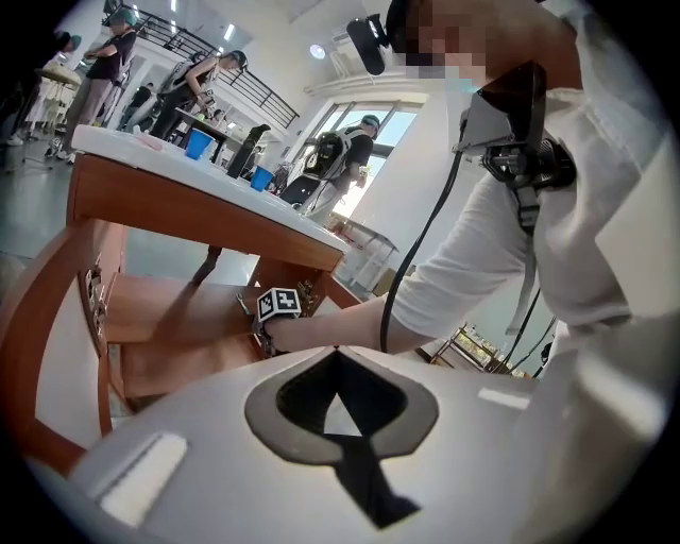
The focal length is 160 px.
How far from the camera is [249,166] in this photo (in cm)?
431.0

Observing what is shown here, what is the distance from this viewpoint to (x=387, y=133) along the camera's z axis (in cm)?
302.8

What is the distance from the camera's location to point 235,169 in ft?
1.334

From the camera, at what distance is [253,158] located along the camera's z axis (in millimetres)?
4354

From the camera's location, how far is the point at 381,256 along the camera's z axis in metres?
2.212

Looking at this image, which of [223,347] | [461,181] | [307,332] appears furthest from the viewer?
[461,181]

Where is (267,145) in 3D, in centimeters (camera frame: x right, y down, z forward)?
(-266.2, -477.5, 498.9)

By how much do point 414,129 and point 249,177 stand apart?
16.038 ft

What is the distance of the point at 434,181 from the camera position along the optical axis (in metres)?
2.167

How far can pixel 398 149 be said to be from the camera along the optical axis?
8.204 feet

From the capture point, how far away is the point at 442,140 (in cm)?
207.1

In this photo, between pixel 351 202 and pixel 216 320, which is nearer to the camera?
pixel 216 320

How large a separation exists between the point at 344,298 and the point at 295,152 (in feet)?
18.581

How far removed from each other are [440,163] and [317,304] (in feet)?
10.047

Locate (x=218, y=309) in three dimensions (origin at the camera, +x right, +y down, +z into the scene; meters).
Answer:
(-0.357, 0.124, 0.413)

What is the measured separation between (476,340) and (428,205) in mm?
2057

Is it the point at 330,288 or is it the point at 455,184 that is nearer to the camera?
the point at 330,288

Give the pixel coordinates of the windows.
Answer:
(394,124)
